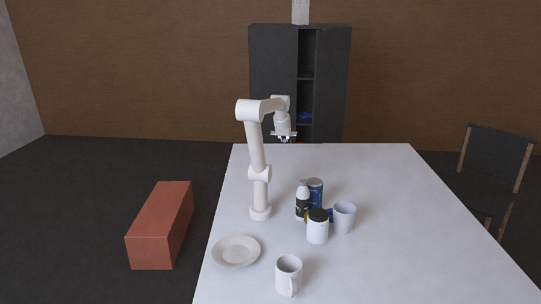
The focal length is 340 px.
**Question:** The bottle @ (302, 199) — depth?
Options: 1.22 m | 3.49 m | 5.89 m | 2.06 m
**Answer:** 1.22 m

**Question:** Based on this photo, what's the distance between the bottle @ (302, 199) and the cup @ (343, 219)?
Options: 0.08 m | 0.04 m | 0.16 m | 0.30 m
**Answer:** 0.16 m

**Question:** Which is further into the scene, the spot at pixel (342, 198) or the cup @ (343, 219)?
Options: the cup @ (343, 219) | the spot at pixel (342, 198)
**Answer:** the spot at pixel (342, 198)

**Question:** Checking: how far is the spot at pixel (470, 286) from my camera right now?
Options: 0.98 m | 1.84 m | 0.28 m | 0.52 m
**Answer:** 0.98 m

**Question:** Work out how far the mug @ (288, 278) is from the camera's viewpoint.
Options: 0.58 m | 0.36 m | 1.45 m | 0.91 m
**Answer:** 0.91 m

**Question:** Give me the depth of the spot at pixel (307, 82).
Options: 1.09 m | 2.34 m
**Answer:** 2.34 m

